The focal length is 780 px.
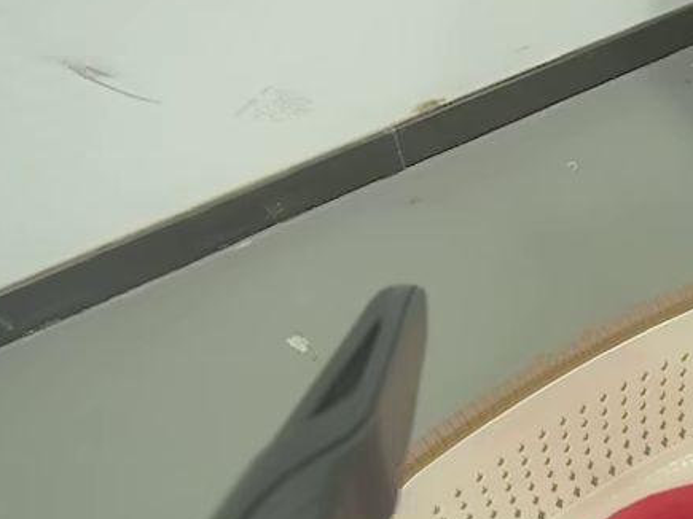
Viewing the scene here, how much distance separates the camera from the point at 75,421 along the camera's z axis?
532 millimetres

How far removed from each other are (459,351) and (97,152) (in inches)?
10.12

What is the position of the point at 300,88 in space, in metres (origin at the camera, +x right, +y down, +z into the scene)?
(-0.029, -0.117, 0.565)

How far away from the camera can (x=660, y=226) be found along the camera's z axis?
1.765 ft

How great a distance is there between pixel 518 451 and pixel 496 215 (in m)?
0.250

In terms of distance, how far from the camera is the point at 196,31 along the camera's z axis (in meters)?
0.506

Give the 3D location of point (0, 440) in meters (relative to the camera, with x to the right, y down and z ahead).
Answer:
(-0.195, 0.106, 0.532)

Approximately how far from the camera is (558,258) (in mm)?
537

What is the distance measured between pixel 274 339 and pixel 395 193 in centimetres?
14.5

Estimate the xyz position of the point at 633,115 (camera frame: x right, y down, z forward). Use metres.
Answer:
(0.230, -0.121, 0.608)

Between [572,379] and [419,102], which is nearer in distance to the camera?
[572,379]

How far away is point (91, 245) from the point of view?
0.607 m

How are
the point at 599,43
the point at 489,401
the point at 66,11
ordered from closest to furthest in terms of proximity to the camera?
the point at 489,401
the point at 66,11
the point at 599,43

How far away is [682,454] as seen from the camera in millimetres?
410

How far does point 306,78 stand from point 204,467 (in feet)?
0.845

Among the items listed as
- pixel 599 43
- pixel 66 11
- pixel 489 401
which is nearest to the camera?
pixel 489 401

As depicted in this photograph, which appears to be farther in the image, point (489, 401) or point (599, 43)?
point (599, 43)

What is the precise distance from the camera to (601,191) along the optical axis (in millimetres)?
567

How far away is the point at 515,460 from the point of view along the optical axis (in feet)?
1.178

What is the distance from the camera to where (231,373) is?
1.772 feet

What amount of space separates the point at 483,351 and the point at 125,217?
0.868 feet

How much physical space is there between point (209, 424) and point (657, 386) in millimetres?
275
